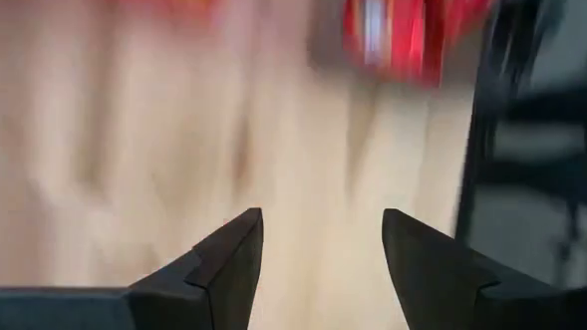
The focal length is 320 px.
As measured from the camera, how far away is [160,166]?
0.243 meters

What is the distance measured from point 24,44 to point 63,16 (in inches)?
1.22

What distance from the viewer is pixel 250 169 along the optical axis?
262 mm

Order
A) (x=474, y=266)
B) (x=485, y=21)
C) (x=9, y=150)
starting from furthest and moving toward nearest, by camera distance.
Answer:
(x=485, y=21), (x=9, y=150), (x=474, y=266)

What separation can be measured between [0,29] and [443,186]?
0.370 meters

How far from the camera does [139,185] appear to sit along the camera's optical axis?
0.240 meters

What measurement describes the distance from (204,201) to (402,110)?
19.2 cm

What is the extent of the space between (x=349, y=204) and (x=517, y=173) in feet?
0.661

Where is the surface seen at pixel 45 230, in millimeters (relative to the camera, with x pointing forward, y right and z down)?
(224, -173, 46)

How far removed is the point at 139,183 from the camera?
0.239m

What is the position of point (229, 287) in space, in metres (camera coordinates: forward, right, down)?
(0.068, -0.014, 0.026)

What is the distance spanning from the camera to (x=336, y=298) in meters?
0.288

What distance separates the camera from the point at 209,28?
0.247 meters

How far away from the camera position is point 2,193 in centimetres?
21.6

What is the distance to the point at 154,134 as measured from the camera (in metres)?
0.241

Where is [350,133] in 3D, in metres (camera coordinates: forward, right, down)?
(0.284, 0.050, -0.028)

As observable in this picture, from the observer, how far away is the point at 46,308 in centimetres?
3.5

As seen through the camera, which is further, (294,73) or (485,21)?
(485,21)

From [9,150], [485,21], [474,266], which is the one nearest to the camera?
[474,266]

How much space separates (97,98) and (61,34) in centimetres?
4.7

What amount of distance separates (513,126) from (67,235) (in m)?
0.407

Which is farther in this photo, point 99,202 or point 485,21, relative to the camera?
point 485,21

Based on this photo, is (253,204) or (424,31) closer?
(424,31)
